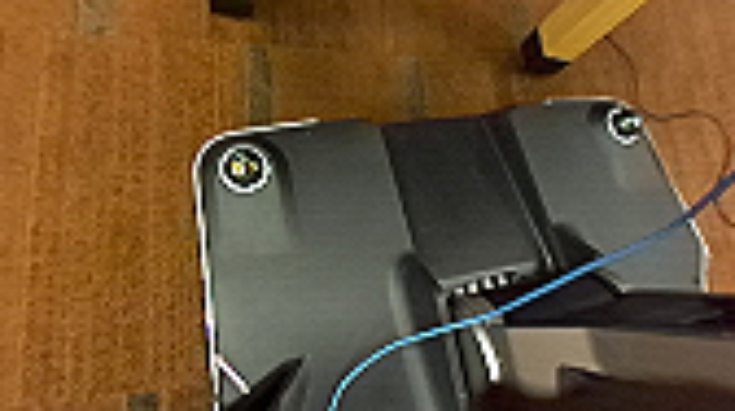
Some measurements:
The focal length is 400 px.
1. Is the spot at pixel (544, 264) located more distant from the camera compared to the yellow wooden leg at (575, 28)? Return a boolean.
false
